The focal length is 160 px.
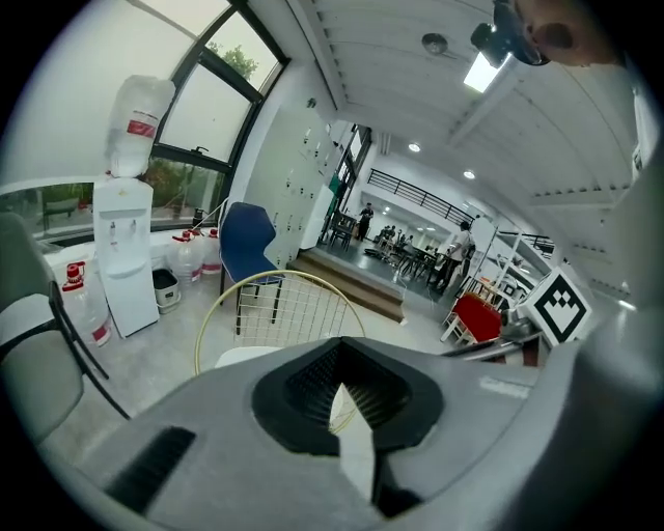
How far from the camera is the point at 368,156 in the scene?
419.6cm

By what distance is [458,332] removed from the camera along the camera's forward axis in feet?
6.704

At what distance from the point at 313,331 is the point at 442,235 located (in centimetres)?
465.2

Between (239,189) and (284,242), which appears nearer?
(239,189)

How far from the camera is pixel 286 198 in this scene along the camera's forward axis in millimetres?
1470

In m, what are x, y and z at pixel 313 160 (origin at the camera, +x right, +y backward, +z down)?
(-0.244, -1.556, -1.139)

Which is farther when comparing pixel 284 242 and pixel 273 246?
pixel 284 242

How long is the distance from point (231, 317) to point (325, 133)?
2035mm

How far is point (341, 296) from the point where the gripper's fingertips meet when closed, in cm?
48.4

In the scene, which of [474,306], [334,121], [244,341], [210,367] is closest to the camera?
[210,367]

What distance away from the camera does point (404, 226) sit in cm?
438.7

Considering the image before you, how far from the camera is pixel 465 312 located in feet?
5.244

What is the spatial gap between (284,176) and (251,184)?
38.9 centimetres

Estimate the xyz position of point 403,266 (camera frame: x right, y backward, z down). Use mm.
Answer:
(1940, -4313, 107)

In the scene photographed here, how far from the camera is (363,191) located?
14.615 ft

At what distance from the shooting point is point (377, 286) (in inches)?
94.66

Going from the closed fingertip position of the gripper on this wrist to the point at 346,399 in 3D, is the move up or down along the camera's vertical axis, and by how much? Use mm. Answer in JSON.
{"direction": "down", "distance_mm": 815}

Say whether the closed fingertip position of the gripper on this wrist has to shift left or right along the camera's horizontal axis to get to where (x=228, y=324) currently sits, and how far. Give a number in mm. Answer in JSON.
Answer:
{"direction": "left", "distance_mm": 790}

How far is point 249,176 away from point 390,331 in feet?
7.639

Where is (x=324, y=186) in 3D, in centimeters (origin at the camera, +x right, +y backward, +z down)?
(-16.5, -210.0, -108.8)

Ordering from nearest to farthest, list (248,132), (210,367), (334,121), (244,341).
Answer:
(210,367) → (244,341) → (248,132) → (334,121)

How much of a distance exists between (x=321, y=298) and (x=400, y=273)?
251.4 centimetres

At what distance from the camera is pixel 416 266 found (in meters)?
3.942

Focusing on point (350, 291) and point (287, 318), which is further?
point (350, 291)

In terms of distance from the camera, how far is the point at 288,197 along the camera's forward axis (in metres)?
1.502

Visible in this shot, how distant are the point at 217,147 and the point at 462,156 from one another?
3.255 m

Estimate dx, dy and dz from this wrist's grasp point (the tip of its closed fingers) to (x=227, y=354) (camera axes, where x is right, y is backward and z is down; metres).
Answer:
(-0.342, -0.277, 0.231)
